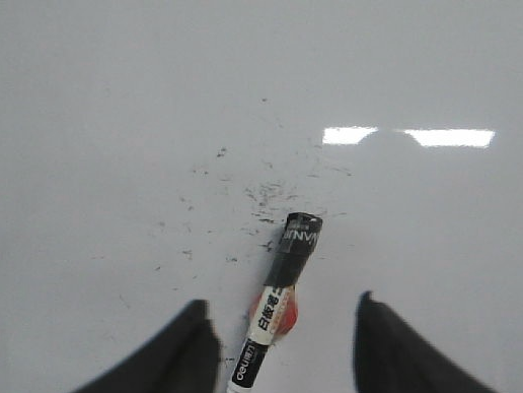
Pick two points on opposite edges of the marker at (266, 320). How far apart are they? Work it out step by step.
True span ≈ 1.8 cm
Opposite edges: (251, 315), (279, 325)
Span in pixels = √((279 − 251)² + (325 − 315)²) = 30 px
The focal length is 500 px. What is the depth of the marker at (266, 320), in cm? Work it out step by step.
Depth = focal length × true span ÷ span in pixels = 500 × 1.8 ÷ 30 = 30.0 cm
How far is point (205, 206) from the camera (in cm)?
31.1
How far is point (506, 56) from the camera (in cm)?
29.9
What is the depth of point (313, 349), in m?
0.325
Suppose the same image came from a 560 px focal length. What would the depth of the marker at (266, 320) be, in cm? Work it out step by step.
Depth = focal length × true span ÷ span in pixels = 560 × 1.8 ÷ 30 = 33.6 cm
